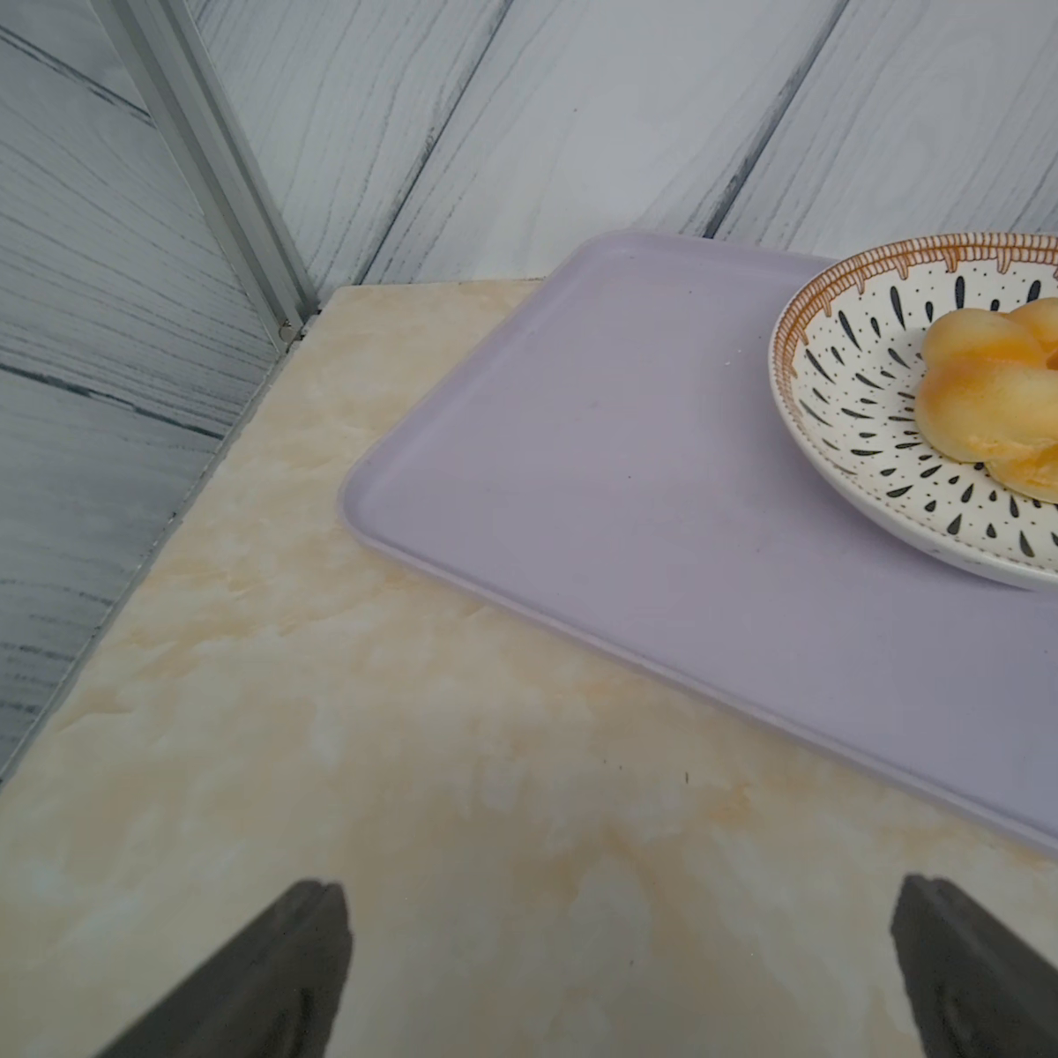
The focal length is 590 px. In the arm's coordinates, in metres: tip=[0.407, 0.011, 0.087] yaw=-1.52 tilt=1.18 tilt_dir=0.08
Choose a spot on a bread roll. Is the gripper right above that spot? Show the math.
Bread roll: pixel (1044, 404)
Spot straight below the gripper: (615, 963)
Offset right in the picture ≈ 0.153 m
Offset up in the picture ≈ 0.148 m
Picture right, in the arm's axes = (cos(yaw), sin(yaw)) = (cos(-1.52), sin(-1.52)) = (0.051, -0.999)
Picture up, in the arm's axes = (-sin(yaw), cos(yaw)) = (0.999, 0.051)
Move = offset right · picture right + offset up · picture up = 0.153 · (0.051, -0.999) + 0.148 · (0.999, 0.051) = (0.156, -0.145) m
Target = tip + move = (0.407, 0.011) + (0.156, -0.145) = (0.563, -0.134) m
Distance to move = √(0.156² + (-0.145)²) = 0.213 m
Lined up (within 0.02 m)? 0.213 ≥ 0.02, so no
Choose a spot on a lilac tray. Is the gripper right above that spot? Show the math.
Lilac tray: pixel (607, 478)
Spot straight below the gripper: (615, 963)
Offset right in the picture ≈ -0.001 m
Offset up in the picture ≈ 0.161 m
Picture right, in the arm's axes = (cos(yaw), sin(yaw)) = (cos(-1.52), sin(-1.52)) = (0.051, -0.999)
Picture up, in the arm's axes = (-sin(yaw), cos(yaw)) = (0.999, 0.051)
Move = offset right · picture right + offset up · picture up = -0.001 · (0.051, -0.999) + 0.161 · (0.999, 0.051) = (0.161, 0.009) m
Target = tip + move = (0.407, 0.011) + (0.161, 0.009) = (0.568, 0.020) m
Distance to move = √(0.161² + 0.009²) = 0.161 m
Lined up (within 0.02 m)? 0.161 ≥ 0.02, so no
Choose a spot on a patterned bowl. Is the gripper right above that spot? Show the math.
Patterned bowl: pixel (880, 513)
Spot straight below the gripper: (615, 963)
Offset right in the picture ≈ 0.089 m
Offset up in the picture ≈ 0.112 m
Picture right, in the arm's axes = (cos(yaw), sin(yaw)) = (cos(-1.52), sin(-1.52)) = (0.051, -0.999)
Picture up, in the arm's axes = (-sin(yaw), cos(yaw)) = (0.999, 0.051)
Move = offset right · picture right + offset up · picture up = 0.089 · (0.051, -0.999) + 0.112 · (0.999, 0.051) = (0.116, -0.083) m
Target = tip + move = (0.407, 0.011) + (0.116, -0.083) = (0.523, -0.072) m
Distance to move = √(0.116² + (-0.083)²) = 0.143 m
Lined up (within 0.02 m)? 0.143 ≥ 0.02, so no
